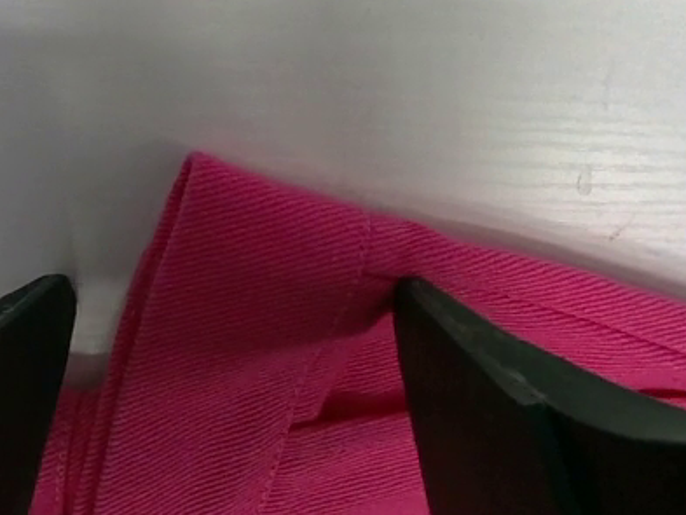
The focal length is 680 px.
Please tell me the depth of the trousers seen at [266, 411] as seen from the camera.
0.156 m
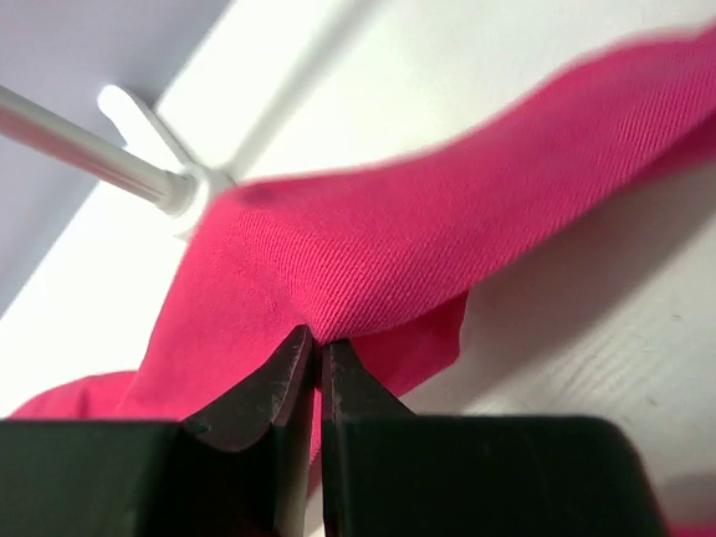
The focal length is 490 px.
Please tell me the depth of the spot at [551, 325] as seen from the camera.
0.220 m
